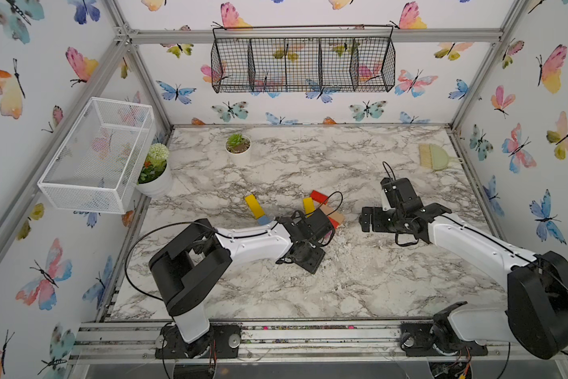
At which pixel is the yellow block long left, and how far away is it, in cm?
(258, 212), 98.3 cm
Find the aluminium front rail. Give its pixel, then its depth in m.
(376, 338), 0.763 m
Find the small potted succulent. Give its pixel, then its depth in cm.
(238, 145), 105.8 cm
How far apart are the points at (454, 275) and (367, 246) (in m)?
0.249
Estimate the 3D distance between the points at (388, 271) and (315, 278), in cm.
21.3
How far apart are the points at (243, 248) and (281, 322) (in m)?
0.390
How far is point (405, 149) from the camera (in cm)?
116.0
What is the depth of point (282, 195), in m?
1.031
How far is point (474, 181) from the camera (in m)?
1.104
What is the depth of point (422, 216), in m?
0.629
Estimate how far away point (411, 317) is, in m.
0.800
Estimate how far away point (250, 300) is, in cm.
82.3
